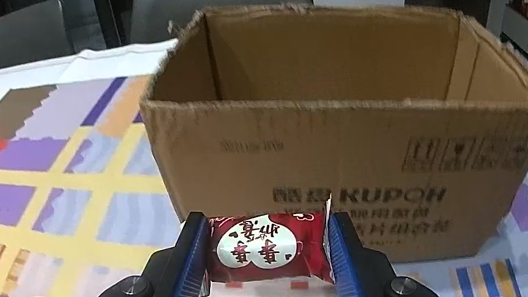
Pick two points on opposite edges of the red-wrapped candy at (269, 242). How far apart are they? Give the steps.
Real size ≈ 2.2 cm
Edges: (269, 214), (269, 278)
Apparent size = 278 − 214 = 64 px
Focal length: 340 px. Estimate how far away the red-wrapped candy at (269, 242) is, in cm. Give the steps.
Depth = focal length × real size / apparent size = 340 × 2.2 / 64 = 11.7 cm
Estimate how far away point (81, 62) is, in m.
0.617
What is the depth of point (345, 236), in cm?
9.5
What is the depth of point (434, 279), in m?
0.226
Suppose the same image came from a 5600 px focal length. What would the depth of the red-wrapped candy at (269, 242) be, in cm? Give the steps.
Depth = focal length × real size / apparent size = 5600 × 2.2 / 64 = 192.5 cm
